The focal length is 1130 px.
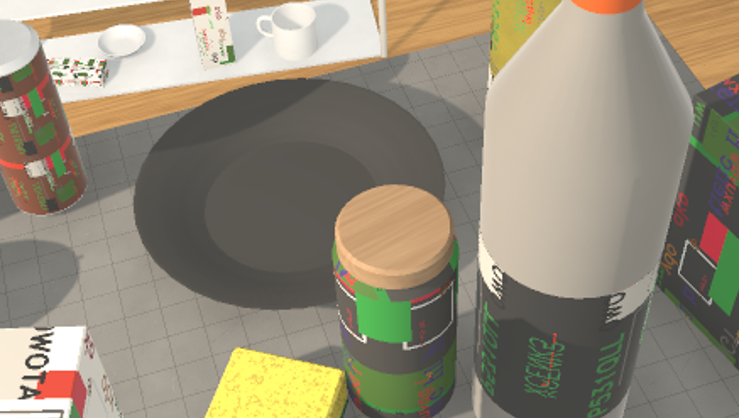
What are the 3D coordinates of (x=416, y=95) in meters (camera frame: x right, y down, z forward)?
(0.035, -0.083, 0.838)

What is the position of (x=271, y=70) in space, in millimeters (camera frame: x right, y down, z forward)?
(-195, -276, 2261)

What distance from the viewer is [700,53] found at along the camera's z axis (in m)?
2.24

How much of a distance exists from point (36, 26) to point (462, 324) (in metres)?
1.91

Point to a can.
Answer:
[21, 115]

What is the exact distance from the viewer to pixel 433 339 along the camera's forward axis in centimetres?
59.4

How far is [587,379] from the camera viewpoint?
1.874 feet

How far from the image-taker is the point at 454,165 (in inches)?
31.11

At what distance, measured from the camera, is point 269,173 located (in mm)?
787

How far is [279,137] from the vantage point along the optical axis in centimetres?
80.8

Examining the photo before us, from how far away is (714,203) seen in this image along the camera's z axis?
2.042ft

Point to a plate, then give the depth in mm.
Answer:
(273, 187), 779 mm

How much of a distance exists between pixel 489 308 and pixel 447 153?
0.820 feet

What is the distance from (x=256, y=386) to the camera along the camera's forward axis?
0.64m
